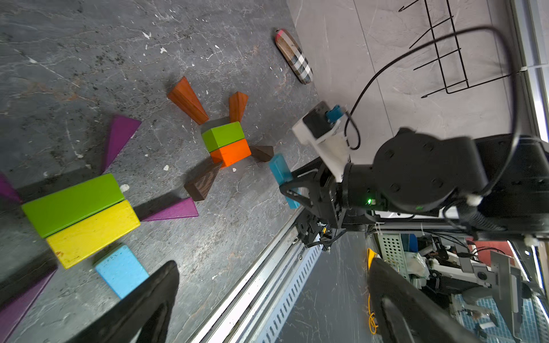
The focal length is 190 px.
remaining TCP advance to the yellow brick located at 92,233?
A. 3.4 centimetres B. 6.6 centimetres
B. 6.6 centimetres
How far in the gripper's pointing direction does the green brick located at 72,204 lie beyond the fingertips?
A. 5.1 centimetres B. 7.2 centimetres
B. 7.2 centimetres
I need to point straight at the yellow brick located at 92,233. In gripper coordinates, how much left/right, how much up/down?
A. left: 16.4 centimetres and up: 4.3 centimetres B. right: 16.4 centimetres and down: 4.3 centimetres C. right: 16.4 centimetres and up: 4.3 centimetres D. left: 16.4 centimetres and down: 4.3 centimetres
D. left: 16.4 centimetres and down: 4.3 centimetres
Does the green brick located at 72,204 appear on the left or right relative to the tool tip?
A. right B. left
B. left
